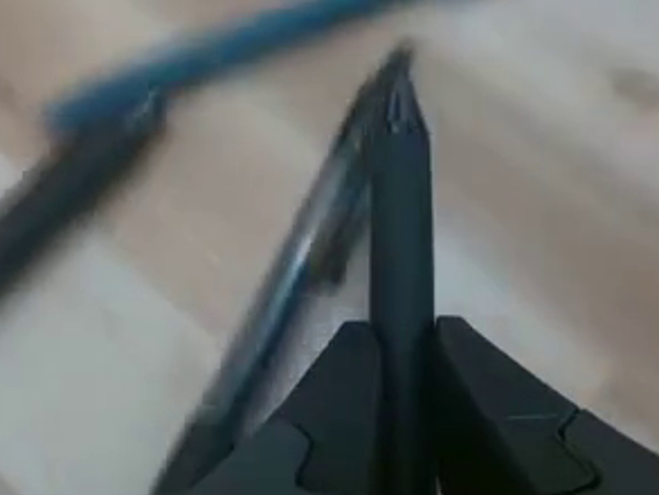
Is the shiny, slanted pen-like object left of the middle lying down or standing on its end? It looks to be lying down.
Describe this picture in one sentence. Black gripper parts reach in from the bottom over a pale, wood-like surface with several long, thin, pen-like objects on it, some of them blurry.
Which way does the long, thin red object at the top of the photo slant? It's blue, not red, and rises to the right.
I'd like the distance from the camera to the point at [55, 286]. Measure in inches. Depth: 5.8 in.
